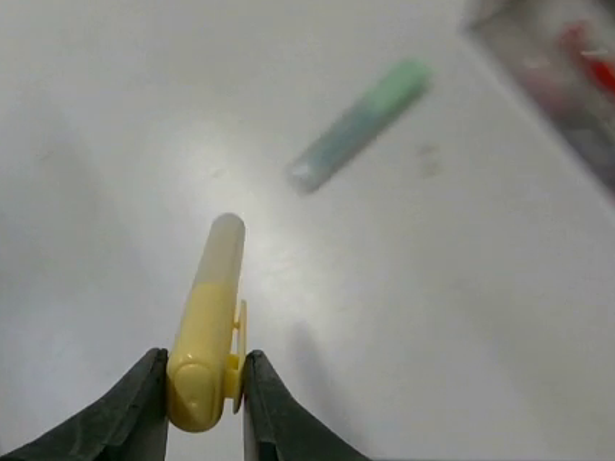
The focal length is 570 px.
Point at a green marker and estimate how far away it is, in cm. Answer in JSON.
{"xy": [406, 83], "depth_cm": 40.1}
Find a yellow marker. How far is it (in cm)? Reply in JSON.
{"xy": [204, 369], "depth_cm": 13.0}
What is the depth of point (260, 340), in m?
0.40
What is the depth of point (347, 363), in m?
0.39
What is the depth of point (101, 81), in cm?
47.1
